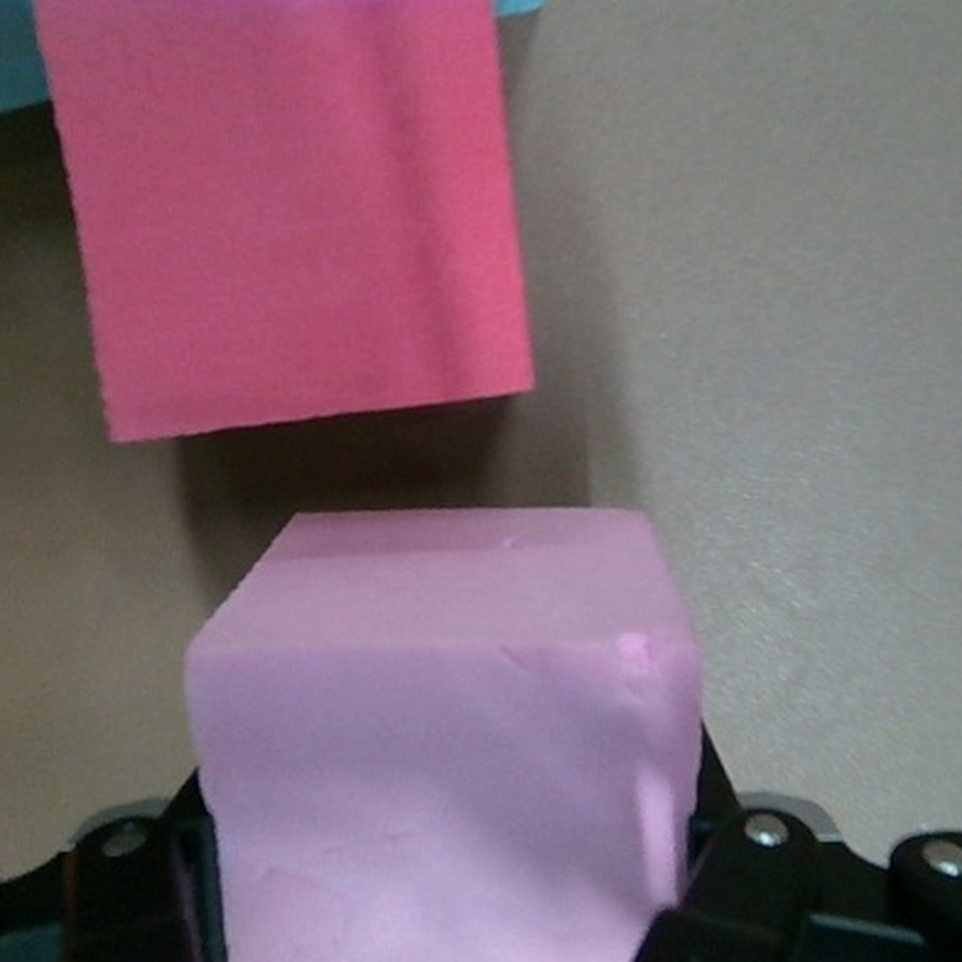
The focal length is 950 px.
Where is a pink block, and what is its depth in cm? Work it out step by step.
Pixel: (447, 703)
Edge pixels: (197, 741), (698, 741)
Span in pixels = 698 - 197 = 501 px
Actual span: about 6.2 cm
Depth = focal length * actual span / span in pixels = 950 * 6.2 / 501 = 11.8 cm
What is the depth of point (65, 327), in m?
0.191
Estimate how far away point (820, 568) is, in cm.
20.4
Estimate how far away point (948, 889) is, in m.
0.099
